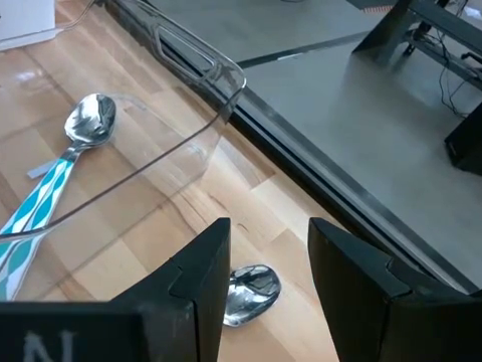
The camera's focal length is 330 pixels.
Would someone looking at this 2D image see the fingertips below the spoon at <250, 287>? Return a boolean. false
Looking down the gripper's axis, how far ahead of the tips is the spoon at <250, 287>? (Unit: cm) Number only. 11.3
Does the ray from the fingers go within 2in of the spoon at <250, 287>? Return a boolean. false
